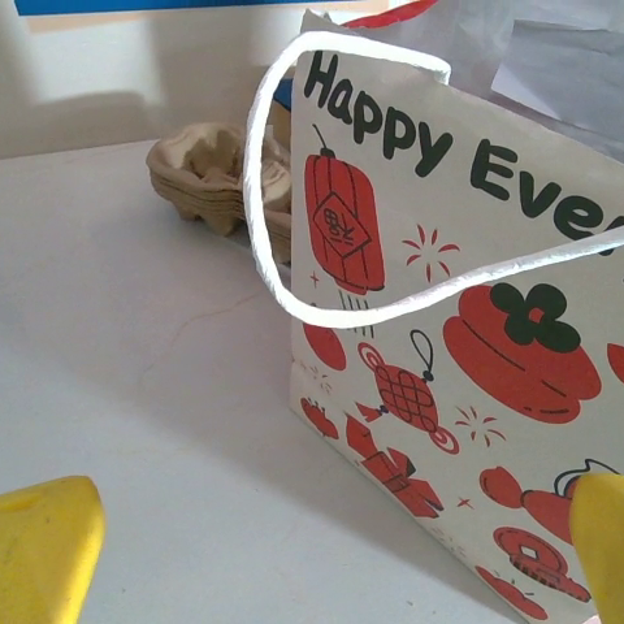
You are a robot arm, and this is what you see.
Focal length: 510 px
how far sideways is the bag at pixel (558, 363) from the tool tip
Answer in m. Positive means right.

0.074

